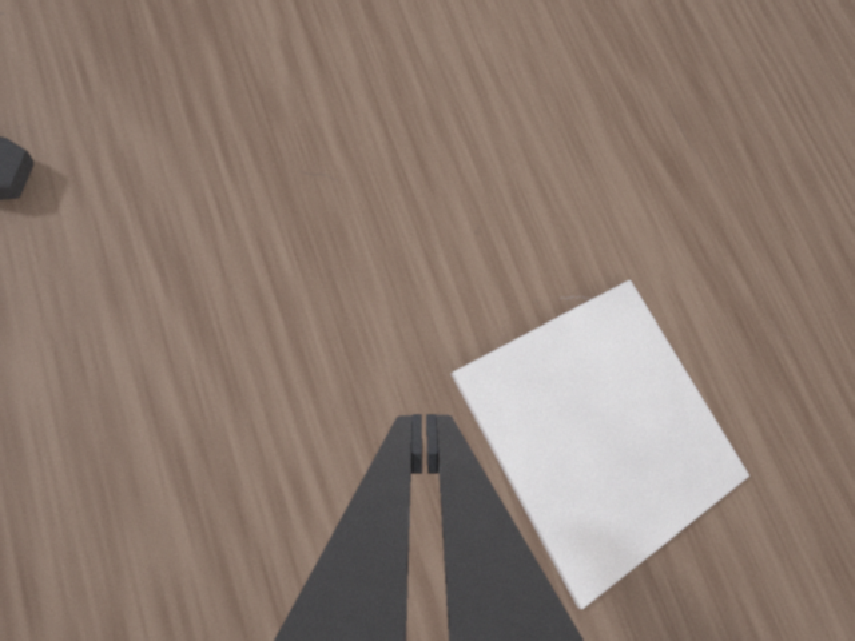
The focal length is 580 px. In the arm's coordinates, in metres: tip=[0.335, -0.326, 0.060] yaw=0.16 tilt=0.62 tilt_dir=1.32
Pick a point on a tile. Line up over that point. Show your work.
Tile: at (600, 437)
Where the gripper would land if lowered vertically: (375, 448)
Gap right in the picture ≈ 0.080 m
Gap up in the picture ≈ 0.003 m
Picture right, in the arm's axes = (cos(yaw), sin(yaw)) = (cos(0.16), sin(0.16)) = (0.987, 0.159)
Picture up, in the arm's axes = (-sin(yaw), cos(yaw)) = (-0.159, 0.987)
Move = gap right × picture right + gap up × picture up = 0.080 × (0.987, 0.159) + 0.003 × (-0.159, 0.987) = (0.078, 0.016) m
New position = tip + move = (0.335, -0.326) + (0.078, 0.016) = (0.413, -0.310) m
Distance to move = √(0.078² + 0.016²) = 0.080 m
Lined up to begin with (within 0.02 m)? 0.080 ≥ 0.02, so no
